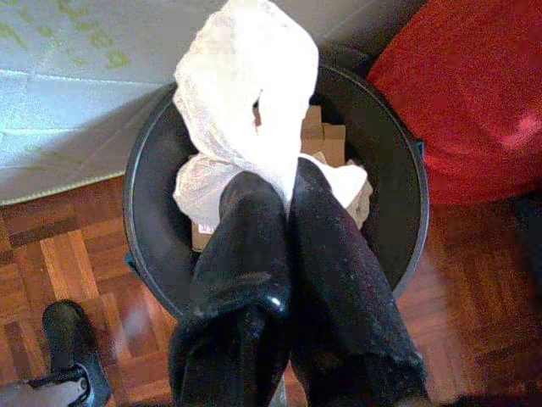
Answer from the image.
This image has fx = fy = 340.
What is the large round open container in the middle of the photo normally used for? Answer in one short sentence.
It is normally used for holding rubbish or other loose items.
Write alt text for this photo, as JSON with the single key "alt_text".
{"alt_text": "Black gripper fingers holding a thin white item over a round dark container with brown cardboard inside, on a wooden floor"}
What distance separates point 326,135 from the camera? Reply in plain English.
Maybe 45.2 centimetres.
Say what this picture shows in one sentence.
A black gripper holds a thin, white, crumpled item above a dark round bin containing pieces of cardboard, with a red object to the right and a wooden parquet floor below.
